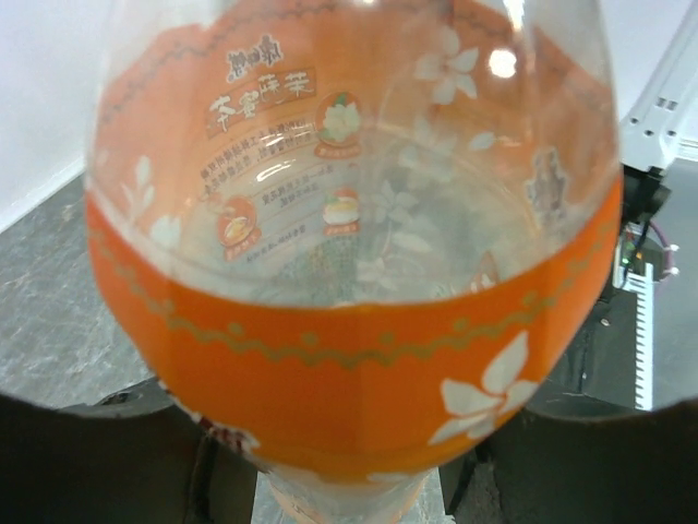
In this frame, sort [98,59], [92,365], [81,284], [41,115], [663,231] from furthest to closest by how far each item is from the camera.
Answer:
[98,59]
[41,115]
[663,231]
[81,284]
[92,365]

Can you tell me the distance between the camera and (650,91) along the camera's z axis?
1.315ft

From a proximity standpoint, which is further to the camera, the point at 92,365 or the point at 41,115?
the point at 41,115

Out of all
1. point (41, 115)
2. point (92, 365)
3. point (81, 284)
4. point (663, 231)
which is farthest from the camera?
point (41, 115)

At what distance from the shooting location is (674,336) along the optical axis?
1.583ft

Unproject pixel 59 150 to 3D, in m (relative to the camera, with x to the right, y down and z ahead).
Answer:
(-0.469, -0.181, 0.671)

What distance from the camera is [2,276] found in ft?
1.79

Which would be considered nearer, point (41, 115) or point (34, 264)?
point (34, 264)

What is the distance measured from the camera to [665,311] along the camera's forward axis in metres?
0.50

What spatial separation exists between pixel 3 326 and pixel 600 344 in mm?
690

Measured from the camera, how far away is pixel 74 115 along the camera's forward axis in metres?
0.68

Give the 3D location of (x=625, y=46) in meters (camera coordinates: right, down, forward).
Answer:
(0.412, -0.332, 0.645)

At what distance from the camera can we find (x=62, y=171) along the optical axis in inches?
26.85

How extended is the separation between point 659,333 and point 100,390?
0.62m

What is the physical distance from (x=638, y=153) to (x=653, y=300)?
0.19 m

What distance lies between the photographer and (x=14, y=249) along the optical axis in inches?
22.75

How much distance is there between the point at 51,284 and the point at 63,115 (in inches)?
11.62

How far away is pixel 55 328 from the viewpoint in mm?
498

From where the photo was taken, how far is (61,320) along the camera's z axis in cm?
50.5

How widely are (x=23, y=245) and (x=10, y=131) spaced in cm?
16.5

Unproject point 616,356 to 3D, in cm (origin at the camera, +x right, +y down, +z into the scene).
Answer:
(28.7, 10.1, 46.5)

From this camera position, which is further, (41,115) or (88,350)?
(41,115)

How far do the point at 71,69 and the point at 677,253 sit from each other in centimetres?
91.7
